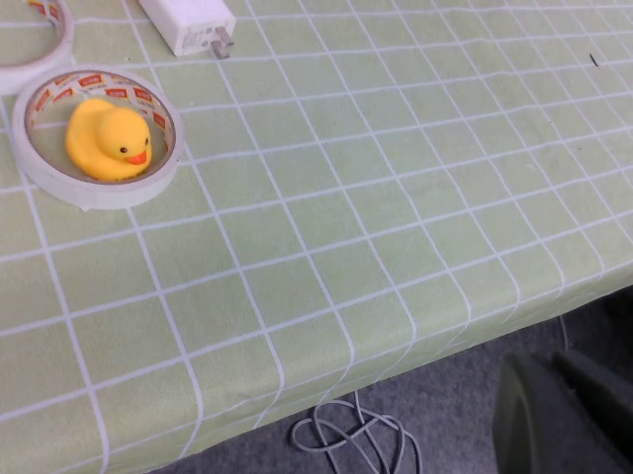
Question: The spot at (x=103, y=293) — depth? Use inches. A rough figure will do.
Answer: Approximately 12 inches

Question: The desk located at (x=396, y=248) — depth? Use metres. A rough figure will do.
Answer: Approximately 0.40 metres

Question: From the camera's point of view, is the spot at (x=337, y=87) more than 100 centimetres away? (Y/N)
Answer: N

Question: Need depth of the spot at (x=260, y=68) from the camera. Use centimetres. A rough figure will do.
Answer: Approximately 44 centimetres

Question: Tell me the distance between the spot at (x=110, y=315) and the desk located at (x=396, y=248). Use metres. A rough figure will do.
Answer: Approximately 0.19 metres

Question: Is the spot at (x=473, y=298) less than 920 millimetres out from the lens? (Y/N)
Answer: Y

